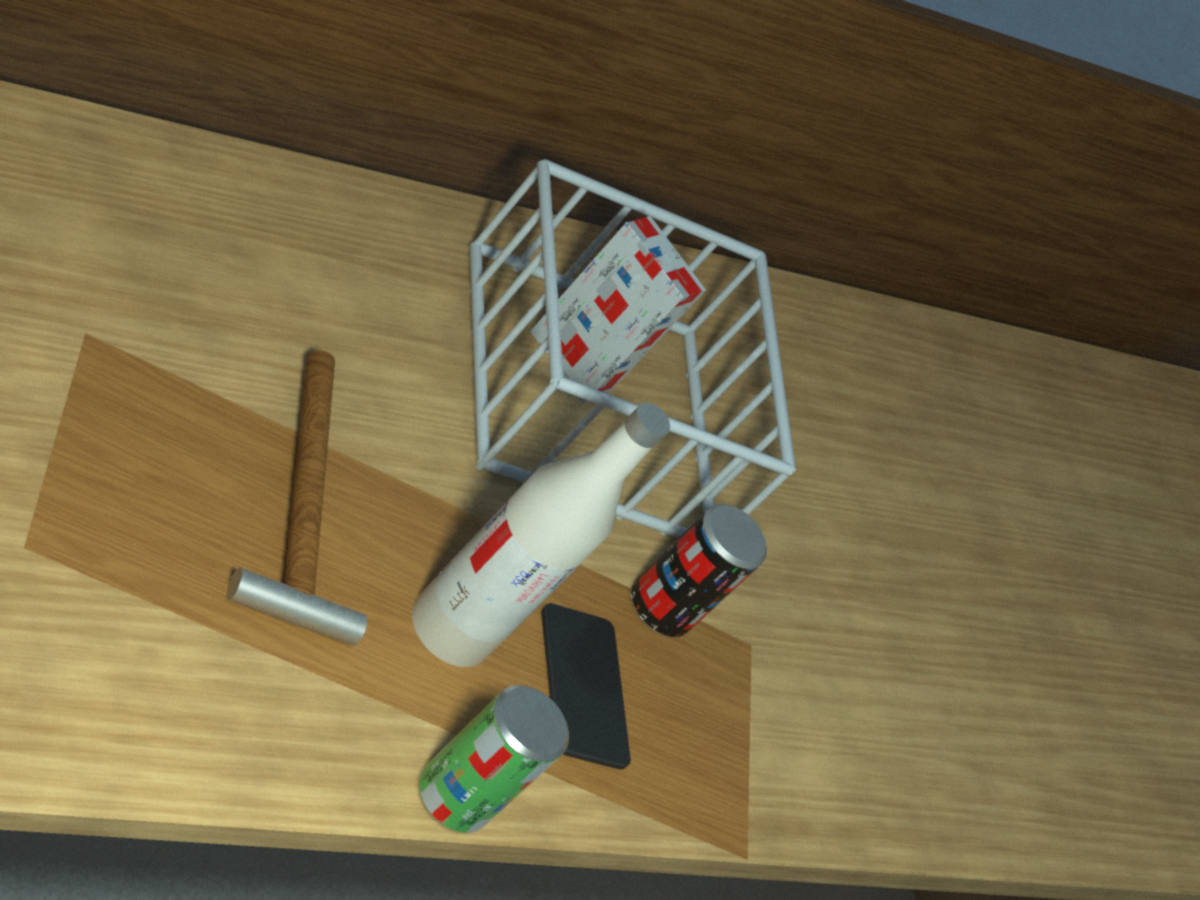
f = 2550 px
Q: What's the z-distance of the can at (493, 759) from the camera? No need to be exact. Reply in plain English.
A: The z-distance from the camera to the can at (493, 759) is 1.9 m.
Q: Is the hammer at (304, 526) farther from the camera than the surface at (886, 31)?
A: Nope
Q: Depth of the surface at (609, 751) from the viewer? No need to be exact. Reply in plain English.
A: The distance between the lens and the surface at (609, 751) is 2.1 m.
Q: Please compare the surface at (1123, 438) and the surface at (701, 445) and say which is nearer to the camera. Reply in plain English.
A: The surface at (1123, 438) and the surface at (701, 445) differ in depth, and the closer of them is the surface at (701, 445).
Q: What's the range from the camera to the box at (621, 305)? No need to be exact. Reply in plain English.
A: Relative to the camera, the box at (621, 305) sits at a depth of 2.3 m.
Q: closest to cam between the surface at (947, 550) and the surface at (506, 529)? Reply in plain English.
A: When the surface at (947, 550) and the surface at (506, 529) are compared by distance to the camera, the closer is the surface at (506, 529).
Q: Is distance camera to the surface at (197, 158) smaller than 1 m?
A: Nope
